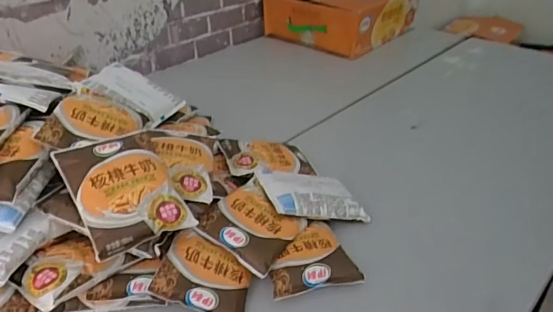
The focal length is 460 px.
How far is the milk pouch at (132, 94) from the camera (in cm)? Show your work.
Edges: (80, 86), (185, 103)
True size: about 15.1 cm
Size in pixels = sqrt((185 - 80)^2 + (103 - 86)^2) = 106 px
Distance = focal length * true size / size in pixels = 460 * 15.1 / 106 = 65.5 cm
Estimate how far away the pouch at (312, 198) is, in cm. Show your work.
Edges: (255, 170), (370, 220)
True size: about 15.4 cm
Size in pixels = sqrt((370 - 255)^2 + (220 - 170)^2) = 125 px
Distance = focal length * true size / size in pixels = 460 * 15.4 / 125 = 56.7 cm
